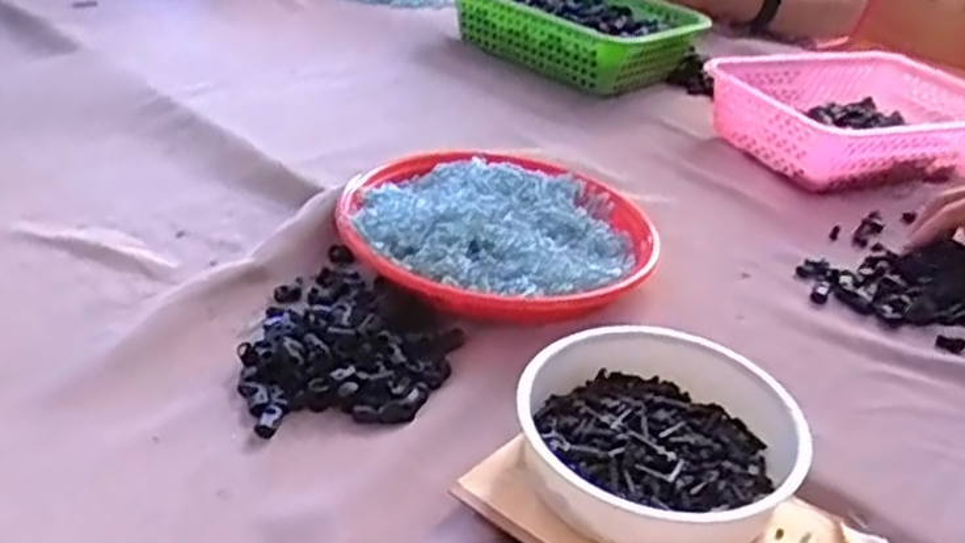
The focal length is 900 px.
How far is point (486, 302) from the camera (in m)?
0.706
